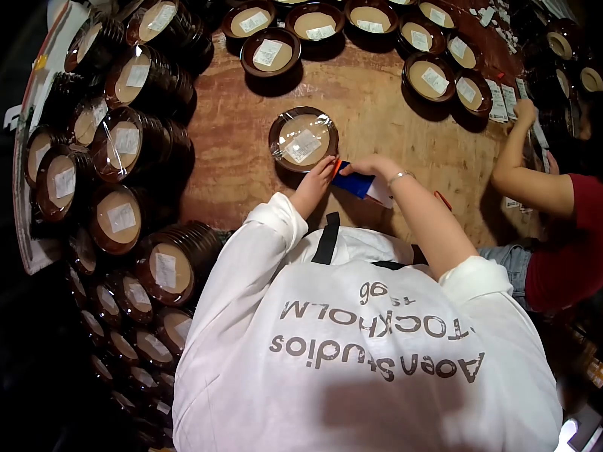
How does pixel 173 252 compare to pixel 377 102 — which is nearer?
pixel 173 252

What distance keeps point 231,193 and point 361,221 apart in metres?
0.337

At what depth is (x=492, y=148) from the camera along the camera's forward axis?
1.643 ft

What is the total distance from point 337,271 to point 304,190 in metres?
0.187

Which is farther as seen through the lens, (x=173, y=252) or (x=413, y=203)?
(x=173, y=252)

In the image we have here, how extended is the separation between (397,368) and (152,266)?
0.464 meters

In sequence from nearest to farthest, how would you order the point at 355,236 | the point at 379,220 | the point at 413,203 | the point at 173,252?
1. the point at 413,203
2. the point at 173,252
3. the point at 355,236
4. the point at 379,220

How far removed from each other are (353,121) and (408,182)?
0.952 feet

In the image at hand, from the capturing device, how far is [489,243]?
0.560 metres

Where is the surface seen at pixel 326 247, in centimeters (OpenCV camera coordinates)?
(4.6, 4.0, 42.6)

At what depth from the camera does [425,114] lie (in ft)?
1.639

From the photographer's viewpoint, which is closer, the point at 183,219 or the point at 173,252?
the point at 173,252

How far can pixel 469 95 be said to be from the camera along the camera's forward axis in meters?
0.443

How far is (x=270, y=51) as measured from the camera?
446mm

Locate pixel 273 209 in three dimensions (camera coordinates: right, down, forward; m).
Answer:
(-0.045, -0.027, 0.371)

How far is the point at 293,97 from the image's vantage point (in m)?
0.515

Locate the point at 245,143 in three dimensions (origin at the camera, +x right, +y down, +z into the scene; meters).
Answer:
(-0.143, -0.206, 0.541)

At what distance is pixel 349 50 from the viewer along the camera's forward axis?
0.480m

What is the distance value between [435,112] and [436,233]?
436mm

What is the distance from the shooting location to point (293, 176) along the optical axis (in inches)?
21.60

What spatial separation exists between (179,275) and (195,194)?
0.240 meters

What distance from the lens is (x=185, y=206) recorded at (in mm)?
576

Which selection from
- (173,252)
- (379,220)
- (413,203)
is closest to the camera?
(413,203)
